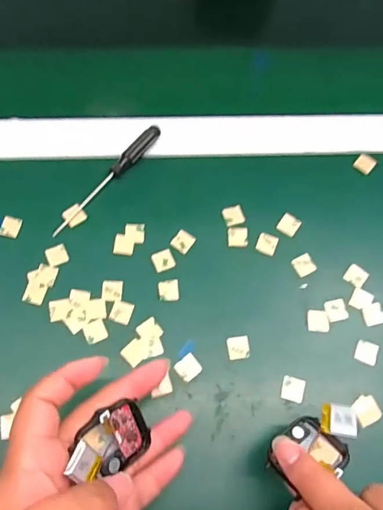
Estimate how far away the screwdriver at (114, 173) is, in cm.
38.9
